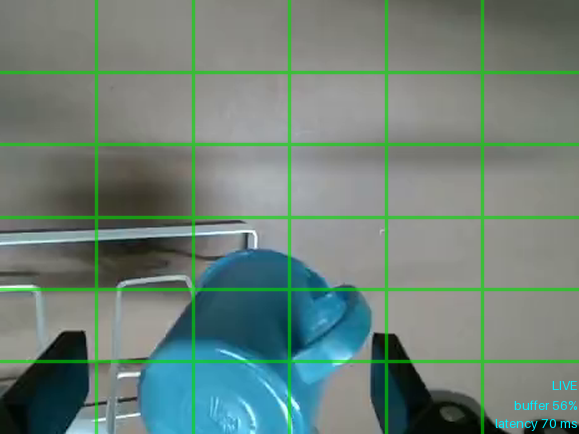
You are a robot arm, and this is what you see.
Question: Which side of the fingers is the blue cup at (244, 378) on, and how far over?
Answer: Right: 0.4 cm.

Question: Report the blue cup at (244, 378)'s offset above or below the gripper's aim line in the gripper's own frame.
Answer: Down: 1.5 cm.

